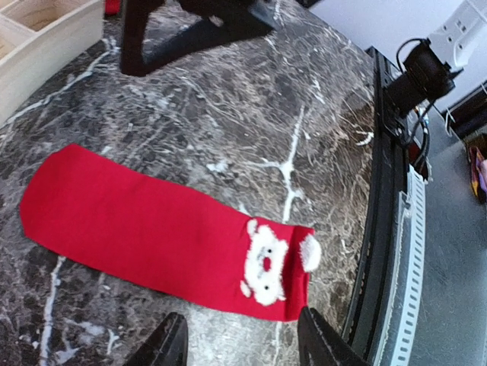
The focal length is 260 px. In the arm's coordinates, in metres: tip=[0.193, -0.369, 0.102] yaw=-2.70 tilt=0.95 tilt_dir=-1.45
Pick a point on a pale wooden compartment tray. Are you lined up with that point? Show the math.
Pale wooden compartment tray: pixel (44, 33)
Spot straight below the gripper: (189, 313)
Gap right in the image ≈ -0.153 m
Gap up in the image ≈ 0.182 m
Image right, in the arm's axes = (cos(yaw), sin(yaw)) = (cos(-2.70), sin(-2.70)) = (-0.904, -0.427)
Image up, in the arm's axes = (-sin(yaw), cos(yaw)) = (0.427, -0.904)
Move = gap right × image right + gap up × image up = -0.153 × (-0.904, -0.427) + 0.182 × (0.427, -0.904) = (0.216, -0.099) m
Target = tip + move = (0.193, -0.369) + (0.216, -0.099) = (0.409, -0.468) m
Distance to move = √(0.216² + (-0.099)²) = 0.238 m
Lined up (within 0.02 m)? 0.238 ≥ 0.02, so no
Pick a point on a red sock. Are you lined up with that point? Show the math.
Red sock: pixel (157, 234)
Spot straight below the gripper: (189, 313)
Gap right in the image ≈ -0.026 m
Gap up in the image ≈ 0.053 m
Image right, in the arm's axes = (cos(yaw), sin(yaw)) = (cos(-2.70), sin(-2.70)) = (-0.904, -0.427)
Image up, in the arm's axes = (-sin(yaw), cos(yaw)) = (0.427, -0.904)
Move = gap right × image right + gap up × image up = -0.026 × (-0.904, -0.427) + 0.053 × (0.427, -0.904) = (0.046, -0.037) m
Target = tip + move = (0.193, -0.369) + (0.046, -0.037) = (0.239, -0.406) m
Distance to move = √(0.046² + (-0.037)²) = 0.059 m
Lined up (within 0.02 m)? 0.059 ≥ 0.02, so no
